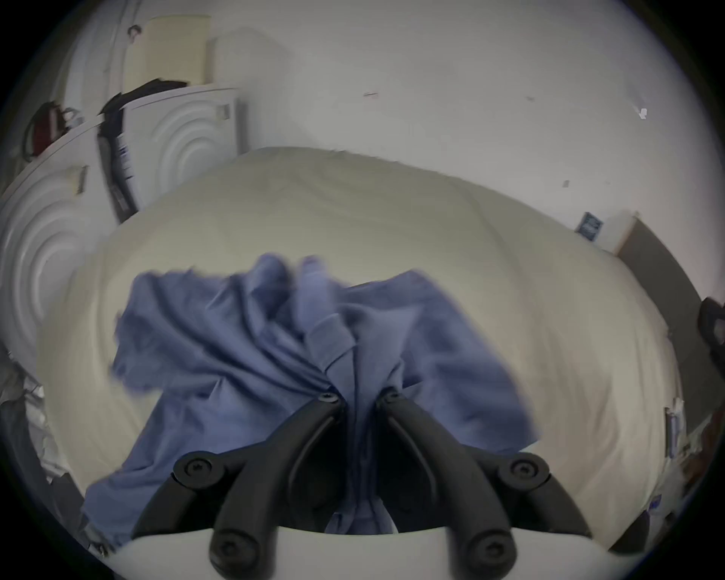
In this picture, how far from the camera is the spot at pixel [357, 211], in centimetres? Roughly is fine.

31 centimetres

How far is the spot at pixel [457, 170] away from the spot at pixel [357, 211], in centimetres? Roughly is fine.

75 centimetres

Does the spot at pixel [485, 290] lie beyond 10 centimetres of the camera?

yep

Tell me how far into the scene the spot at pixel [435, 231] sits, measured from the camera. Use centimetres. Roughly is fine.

29 centimetres

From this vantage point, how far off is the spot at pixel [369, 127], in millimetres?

727 millimetres

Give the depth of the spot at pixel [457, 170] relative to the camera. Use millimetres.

780 millimetres

